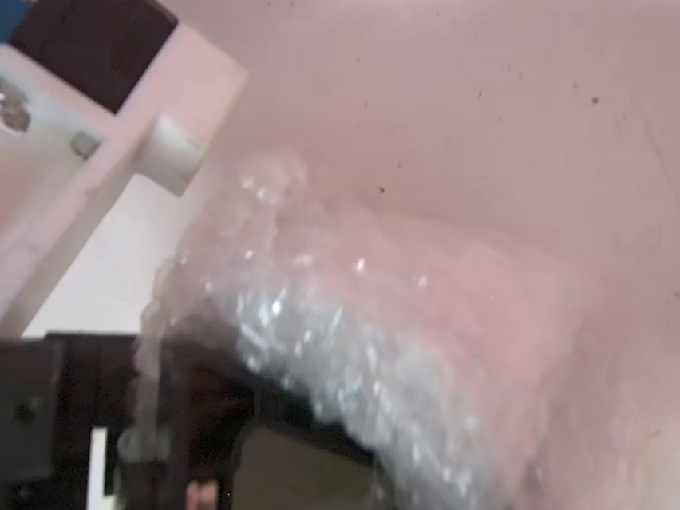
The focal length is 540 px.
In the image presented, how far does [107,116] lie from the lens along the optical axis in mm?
120

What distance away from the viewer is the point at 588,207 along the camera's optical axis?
0.148m

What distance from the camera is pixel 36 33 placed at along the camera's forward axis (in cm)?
11.7

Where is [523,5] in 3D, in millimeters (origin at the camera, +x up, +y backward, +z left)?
(68, -159, -55)

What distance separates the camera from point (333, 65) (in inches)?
7.59

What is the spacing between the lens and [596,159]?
0.484 feet

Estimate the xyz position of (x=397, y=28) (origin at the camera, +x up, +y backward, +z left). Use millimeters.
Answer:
(68, -180, -20)

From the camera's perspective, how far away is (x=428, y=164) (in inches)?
6.84

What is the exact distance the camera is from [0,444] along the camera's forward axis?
3.50 inches

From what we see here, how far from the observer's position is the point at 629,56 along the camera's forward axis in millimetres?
144

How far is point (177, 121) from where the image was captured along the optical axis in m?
0.125
